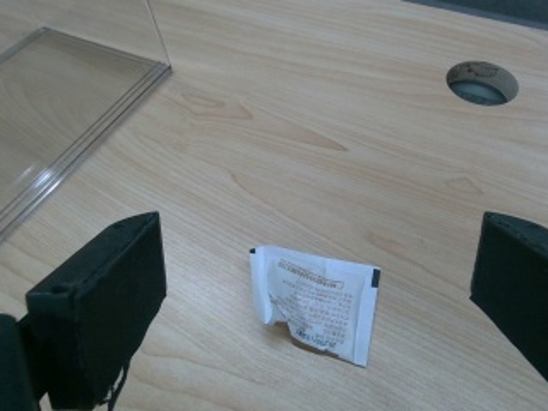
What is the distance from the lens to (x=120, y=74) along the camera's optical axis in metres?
0.30

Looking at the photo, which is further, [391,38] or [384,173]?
[391,38]

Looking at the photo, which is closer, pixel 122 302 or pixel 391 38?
pixel 122 302

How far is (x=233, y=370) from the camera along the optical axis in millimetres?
173

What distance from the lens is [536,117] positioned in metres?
0.24

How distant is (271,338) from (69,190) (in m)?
0.16

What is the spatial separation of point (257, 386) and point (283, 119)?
0.17 metres

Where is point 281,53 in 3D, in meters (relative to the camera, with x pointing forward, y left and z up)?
(0.302, -0.007, 0.123)

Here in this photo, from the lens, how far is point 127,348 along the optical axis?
0.255ft

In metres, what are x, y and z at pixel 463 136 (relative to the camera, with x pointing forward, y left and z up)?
(0.238, -0.124, 0.045)

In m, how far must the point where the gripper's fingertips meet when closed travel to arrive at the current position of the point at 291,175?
0.12

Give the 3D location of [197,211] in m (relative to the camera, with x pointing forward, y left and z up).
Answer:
(0.224, 0.045, -0.004)

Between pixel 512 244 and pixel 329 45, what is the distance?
26.4 cm

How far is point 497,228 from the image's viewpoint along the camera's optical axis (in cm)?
8.3

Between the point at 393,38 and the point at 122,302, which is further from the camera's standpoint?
the point at 393,38

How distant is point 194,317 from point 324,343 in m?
0.07

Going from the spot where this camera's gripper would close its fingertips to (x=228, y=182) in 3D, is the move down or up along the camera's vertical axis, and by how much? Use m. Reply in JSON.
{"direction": "up", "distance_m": 0.021}

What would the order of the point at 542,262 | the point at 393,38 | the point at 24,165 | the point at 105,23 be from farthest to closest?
the point at 105,23 → the point at 393,38 → the point at 24,165 → the point at 542,262

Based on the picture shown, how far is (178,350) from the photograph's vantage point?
0.18m

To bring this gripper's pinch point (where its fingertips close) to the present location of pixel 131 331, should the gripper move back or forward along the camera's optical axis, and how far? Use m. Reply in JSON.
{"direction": "back", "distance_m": 0.033}

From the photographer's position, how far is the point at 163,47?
0.32 m

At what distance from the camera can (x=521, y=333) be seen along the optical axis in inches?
3.05

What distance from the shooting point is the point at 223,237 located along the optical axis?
0.21 meters

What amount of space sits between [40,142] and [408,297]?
10.35 inches

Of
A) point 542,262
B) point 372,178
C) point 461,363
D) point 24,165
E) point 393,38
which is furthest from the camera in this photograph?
point 393,38

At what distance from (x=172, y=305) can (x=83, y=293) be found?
13.6cm

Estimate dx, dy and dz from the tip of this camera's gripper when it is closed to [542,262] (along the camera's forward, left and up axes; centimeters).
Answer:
(-4.1, -4.0, -0.5)
